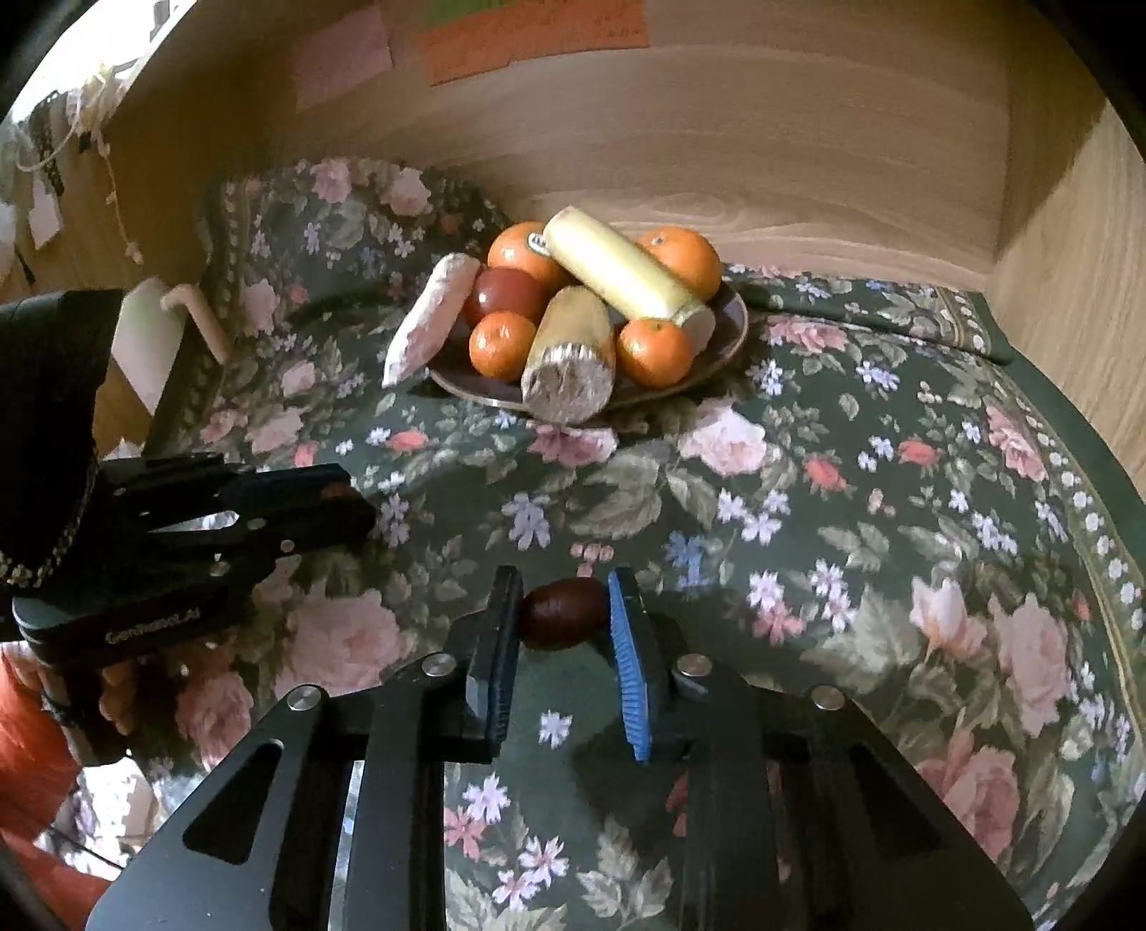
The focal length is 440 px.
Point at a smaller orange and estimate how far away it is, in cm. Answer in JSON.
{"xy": [499, 341], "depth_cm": 21.0}
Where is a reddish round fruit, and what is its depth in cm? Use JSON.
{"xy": [499, 288], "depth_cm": 23.0}
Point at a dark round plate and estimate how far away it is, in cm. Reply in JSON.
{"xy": [451, 369], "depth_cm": 22.6}
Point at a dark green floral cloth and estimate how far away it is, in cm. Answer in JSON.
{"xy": [861, 512], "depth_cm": 14.7}
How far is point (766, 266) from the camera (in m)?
0.313
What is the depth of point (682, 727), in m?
0.062
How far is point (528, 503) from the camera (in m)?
0.176
